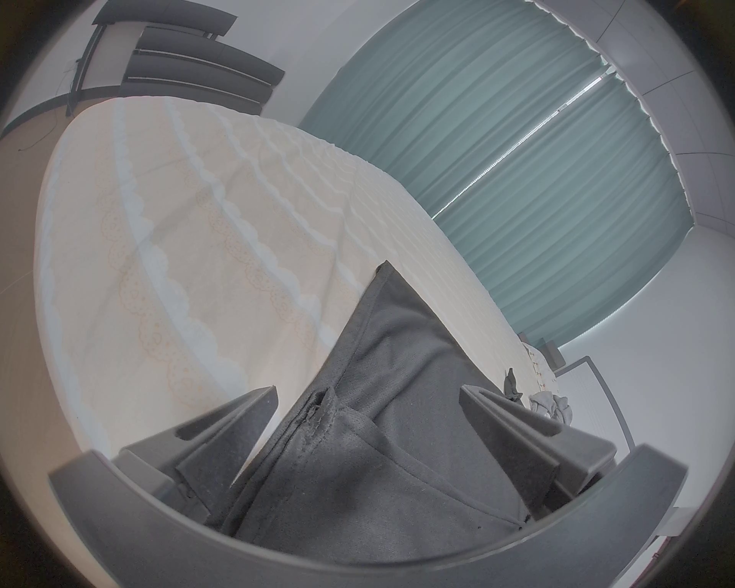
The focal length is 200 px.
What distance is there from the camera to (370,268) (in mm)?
255

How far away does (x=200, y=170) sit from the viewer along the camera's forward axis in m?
0.139

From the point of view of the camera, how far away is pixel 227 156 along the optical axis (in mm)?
178

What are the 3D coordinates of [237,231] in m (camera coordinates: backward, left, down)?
(-0.141, 0.106, -0.052)

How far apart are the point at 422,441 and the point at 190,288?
21.3cm

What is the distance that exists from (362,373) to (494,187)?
1.704m

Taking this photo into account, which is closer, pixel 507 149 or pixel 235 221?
pixel 235 221

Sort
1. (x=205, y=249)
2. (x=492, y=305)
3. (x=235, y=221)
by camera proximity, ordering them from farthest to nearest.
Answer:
(x=492, y=305), (x=235, y=221), (x=205, y=249)

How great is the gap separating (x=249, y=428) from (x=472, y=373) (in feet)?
1.096

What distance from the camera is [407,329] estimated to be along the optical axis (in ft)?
0.750

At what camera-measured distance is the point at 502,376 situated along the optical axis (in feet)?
1.419

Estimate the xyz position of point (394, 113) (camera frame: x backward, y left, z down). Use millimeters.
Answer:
(-1297, -231, -1517)

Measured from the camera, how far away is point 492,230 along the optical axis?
1357mm

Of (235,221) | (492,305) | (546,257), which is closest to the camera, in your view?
(235,221)

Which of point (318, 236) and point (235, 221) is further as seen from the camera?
point (318, 236)

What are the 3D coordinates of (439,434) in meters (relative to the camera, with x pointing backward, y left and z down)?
(-0.167, -0.072, 0.140)

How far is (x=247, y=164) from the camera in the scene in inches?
7.71

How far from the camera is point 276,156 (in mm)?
255

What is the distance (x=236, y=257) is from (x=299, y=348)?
0.082 meters

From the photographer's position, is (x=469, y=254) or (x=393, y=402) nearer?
(x=393, y=402)

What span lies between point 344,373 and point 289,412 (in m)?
0.052

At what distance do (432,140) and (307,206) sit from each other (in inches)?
63.53

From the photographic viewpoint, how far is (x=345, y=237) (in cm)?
25.9
